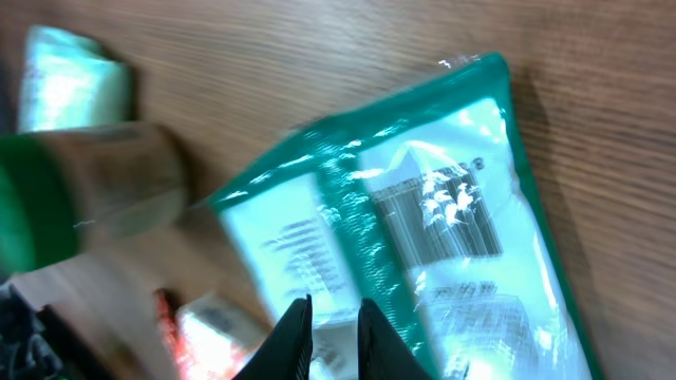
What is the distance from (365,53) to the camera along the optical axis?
0.125m

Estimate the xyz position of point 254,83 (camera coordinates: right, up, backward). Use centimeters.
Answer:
(-3.7, 4.9, -15.8)

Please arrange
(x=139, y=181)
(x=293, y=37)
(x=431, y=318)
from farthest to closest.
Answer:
1. (x=139, y=181)
2. (x=293, y=37)
3. (x=431, y=318)

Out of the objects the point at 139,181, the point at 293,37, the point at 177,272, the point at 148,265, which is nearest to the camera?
the point at 293,37

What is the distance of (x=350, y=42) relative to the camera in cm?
12.8

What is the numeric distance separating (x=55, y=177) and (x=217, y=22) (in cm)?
10.3

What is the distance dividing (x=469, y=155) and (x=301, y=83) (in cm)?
7.8

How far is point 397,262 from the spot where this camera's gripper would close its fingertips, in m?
0.033

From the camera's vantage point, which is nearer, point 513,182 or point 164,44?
point 513,182

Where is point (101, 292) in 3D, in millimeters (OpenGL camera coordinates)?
(-234, -104, -341)

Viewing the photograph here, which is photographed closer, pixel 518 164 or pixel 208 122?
pixel 518 164

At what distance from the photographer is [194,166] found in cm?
20.0

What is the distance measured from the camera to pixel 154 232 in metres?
0.247

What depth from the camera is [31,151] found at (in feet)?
0.499

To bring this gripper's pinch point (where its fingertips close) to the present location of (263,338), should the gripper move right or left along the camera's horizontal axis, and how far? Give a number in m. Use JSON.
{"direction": "left", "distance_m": 0.042}

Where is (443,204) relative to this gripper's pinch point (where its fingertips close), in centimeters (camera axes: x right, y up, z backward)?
(3.4, 3.0, -1.1)

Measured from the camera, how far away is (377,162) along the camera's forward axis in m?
0.111

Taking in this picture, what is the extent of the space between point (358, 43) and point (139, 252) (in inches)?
9.48

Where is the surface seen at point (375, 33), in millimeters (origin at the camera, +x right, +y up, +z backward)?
(14, 55, -121)

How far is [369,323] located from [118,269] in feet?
0.999

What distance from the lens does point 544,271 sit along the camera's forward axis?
3.96 inches

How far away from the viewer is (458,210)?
0.105 metres

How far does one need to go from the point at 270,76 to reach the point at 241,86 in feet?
0.065

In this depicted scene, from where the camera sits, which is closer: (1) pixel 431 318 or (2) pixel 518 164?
(2) pixel 518 164

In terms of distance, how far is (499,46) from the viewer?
0.102 m

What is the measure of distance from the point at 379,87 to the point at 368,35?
19mm

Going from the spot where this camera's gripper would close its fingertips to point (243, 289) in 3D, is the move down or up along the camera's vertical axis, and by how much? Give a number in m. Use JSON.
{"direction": "down", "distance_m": 0.026}
